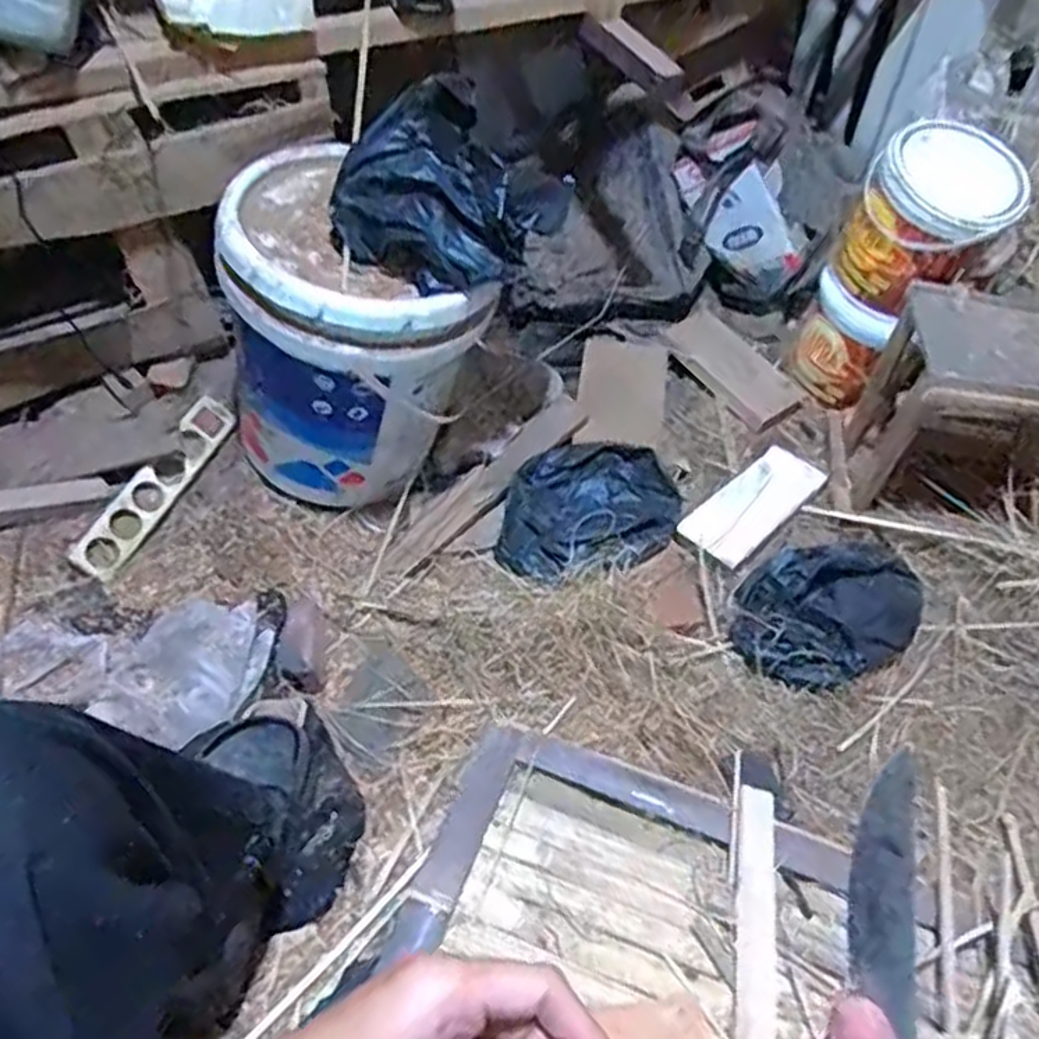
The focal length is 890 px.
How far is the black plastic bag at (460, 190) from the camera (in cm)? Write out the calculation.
Endpoints: (474, 91), (332, 235)
Actual size ≈ 20.8 cm
Size in the image = √((474 - 332)² + (235 - 91)²) = 202 px
Distance = focal length × actual size / size in the image = 890 × 20.8 / 202 = 91.6 cm
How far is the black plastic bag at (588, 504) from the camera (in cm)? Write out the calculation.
Endpoints: (504, 510), (682, 510)
Actual size ≈ 22.9 cm
Size in the image = 682 - 504 = 178 px
Distance = focal length × actual size / size in the image = 890 × 22.9 / 178 = 114.5 cm
